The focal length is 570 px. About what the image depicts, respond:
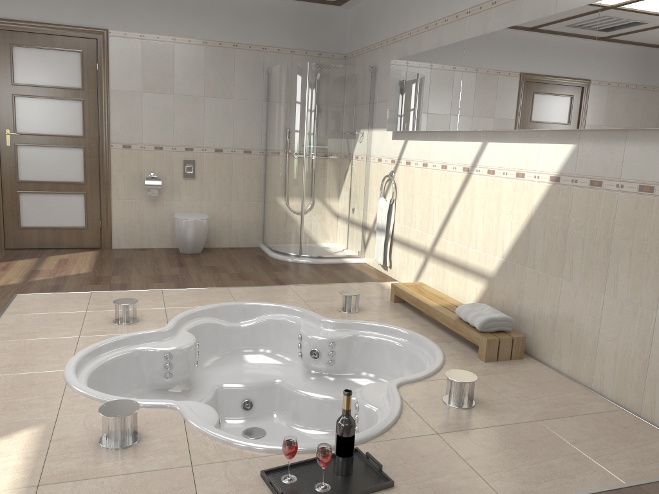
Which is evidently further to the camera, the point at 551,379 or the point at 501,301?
the point at 501,301

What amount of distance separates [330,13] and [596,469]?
17.2ft

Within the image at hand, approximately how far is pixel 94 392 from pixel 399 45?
12.4ft

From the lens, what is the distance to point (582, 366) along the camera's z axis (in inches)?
117

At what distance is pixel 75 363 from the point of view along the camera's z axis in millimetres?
2866

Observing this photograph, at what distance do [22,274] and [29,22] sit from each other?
2370 millimetres

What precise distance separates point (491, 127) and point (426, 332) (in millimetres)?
1362

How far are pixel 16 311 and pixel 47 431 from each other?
5.71ft

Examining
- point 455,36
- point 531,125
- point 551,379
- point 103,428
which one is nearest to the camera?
point 103,428

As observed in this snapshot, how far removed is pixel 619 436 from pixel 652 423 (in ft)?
0.82

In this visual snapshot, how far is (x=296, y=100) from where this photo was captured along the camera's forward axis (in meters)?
5.41

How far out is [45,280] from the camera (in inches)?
176

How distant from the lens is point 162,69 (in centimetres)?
567

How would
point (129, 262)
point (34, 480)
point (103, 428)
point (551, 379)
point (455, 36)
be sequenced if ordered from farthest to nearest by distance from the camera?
point (129, 262) → point (455, 36) → point (551, 379) → point (103, 428) → point (34, 480)

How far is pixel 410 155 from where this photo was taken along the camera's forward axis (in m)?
4.79

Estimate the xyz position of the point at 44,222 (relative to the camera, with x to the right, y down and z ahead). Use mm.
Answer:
(-2802, -244, 5616)

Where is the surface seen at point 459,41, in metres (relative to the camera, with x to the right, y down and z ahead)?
(0.89, -1.40, 3.90)

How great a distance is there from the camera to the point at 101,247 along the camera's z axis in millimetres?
5818

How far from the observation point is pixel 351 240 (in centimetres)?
571

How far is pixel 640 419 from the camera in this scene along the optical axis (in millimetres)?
2607

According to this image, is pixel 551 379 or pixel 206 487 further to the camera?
pixel 551 379

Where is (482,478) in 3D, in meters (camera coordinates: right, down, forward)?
(0.56, 0.84, 2.07)
